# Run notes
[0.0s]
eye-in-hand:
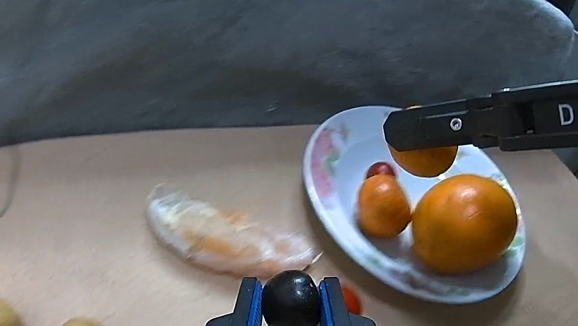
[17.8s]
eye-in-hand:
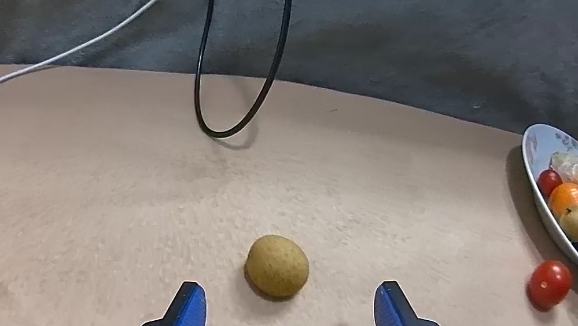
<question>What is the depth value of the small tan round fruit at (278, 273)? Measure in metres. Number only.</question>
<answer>0.141</answer>
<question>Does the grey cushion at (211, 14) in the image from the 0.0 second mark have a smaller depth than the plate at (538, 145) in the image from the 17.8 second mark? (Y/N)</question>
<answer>Y.</answer>
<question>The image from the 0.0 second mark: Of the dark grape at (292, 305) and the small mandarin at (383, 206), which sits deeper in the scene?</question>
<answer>small mandarin</answer>
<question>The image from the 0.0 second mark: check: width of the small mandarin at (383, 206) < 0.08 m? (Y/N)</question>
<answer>Y.</answer>
